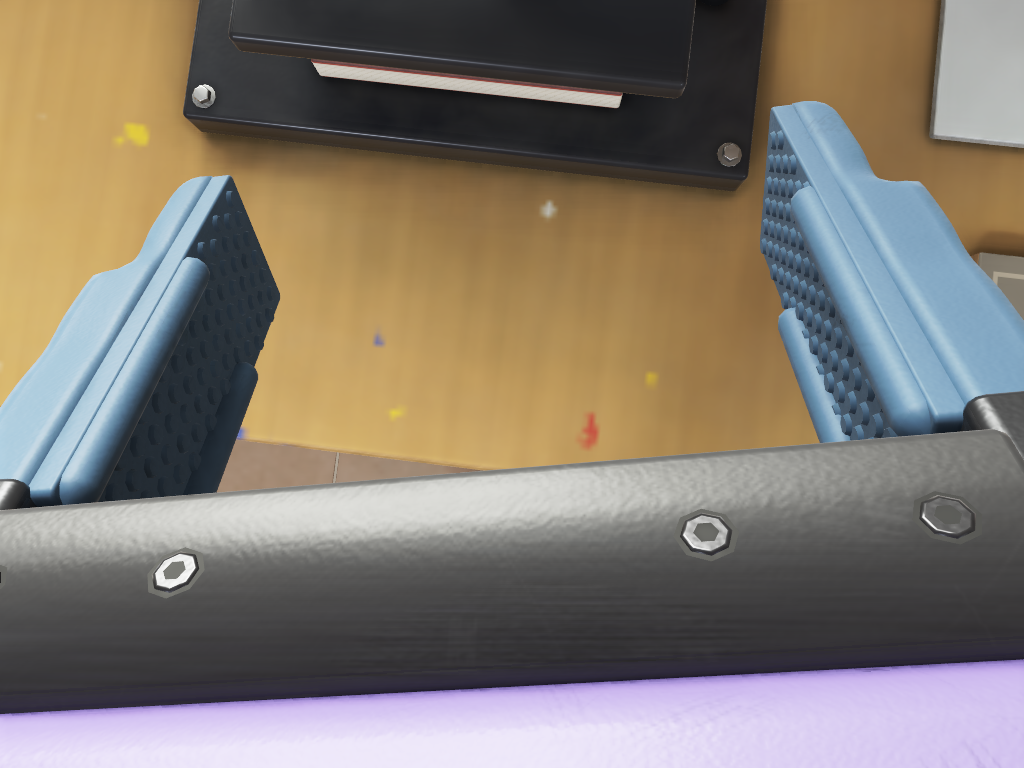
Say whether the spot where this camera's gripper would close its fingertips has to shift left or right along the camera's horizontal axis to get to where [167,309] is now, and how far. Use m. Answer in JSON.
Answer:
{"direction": "left", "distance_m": 0.048}

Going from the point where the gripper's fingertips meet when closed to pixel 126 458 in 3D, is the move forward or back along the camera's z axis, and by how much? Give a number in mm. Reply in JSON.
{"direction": "back", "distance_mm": 46}

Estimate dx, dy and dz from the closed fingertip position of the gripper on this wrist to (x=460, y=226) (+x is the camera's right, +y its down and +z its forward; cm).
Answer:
(-3.2, -7.1, 38.0)

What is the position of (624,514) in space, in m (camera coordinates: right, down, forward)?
(0.009, 0.010, 0.064)

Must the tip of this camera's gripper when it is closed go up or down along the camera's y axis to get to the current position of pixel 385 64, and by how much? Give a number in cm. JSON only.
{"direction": "up", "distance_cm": 14.4}

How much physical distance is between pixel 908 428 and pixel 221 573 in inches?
2.67

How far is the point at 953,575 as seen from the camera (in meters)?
0.06

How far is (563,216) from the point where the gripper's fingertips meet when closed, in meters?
0.39

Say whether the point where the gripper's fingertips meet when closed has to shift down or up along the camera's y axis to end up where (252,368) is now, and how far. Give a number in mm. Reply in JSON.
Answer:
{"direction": "down", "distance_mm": 30}

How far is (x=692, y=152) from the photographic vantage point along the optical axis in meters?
0.50

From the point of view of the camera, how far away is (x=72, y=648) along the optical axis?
0.06m

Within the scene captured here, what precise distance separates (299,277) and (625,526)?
0.50 metres

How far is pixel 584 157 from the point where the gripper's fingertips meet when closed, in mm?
370

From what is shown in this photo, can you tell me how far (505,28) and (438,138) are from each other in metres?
0.09

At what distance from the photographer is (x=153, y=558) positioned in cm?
6.8

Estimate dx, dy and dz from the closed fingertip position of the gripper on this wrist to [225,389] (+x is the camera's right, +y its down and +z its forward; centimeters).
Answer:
(-4.6, 3.3, -1.6)

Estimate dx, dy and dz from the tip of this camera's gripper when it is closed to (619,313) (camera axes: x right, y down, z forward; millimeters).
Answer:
(72, -14, 374)

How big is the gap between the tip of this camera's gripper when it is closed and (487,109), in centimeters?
38.1

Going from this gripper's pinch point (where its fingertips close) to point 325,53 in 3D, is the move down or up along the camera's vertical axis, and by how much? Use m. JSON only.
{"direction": "up", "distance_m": 0.148}

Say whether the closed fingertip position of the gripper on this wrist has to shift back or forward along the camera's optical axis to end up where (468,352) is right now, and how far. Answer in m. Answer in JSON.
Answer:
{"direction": "forward", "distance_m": 0.375}
